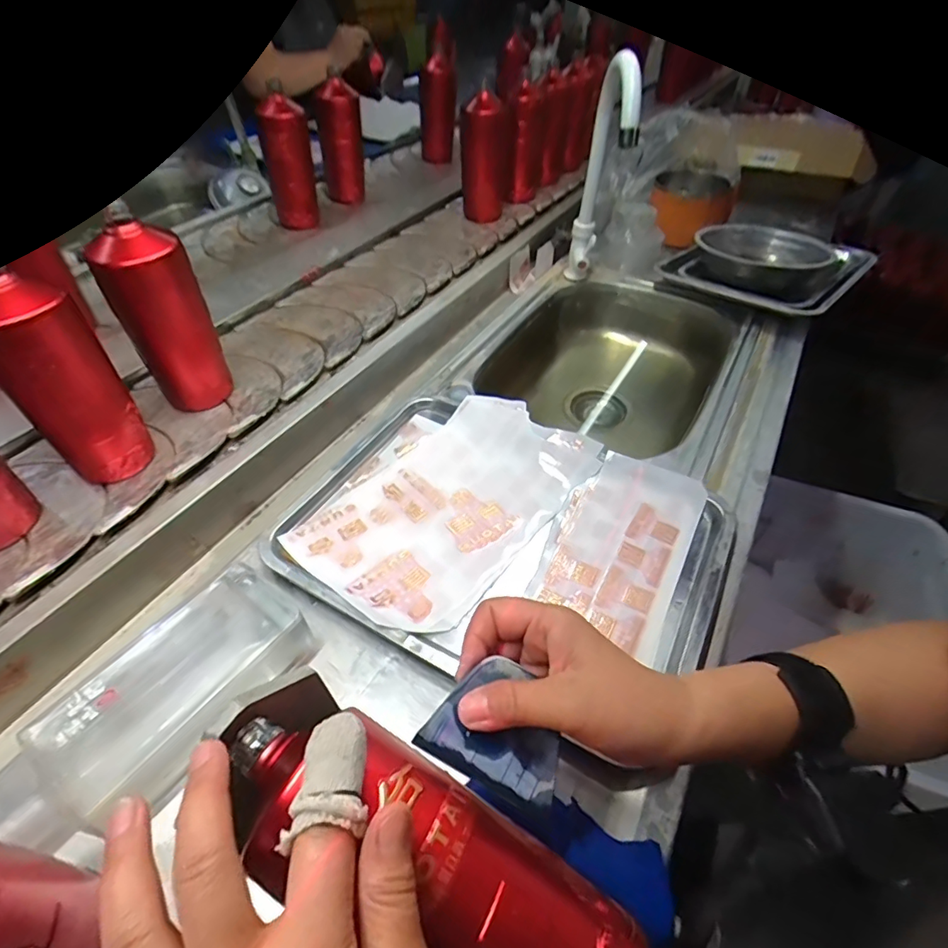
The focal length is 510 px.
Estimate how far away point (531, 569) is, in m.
0.47
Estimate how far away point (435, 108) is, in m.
1.10
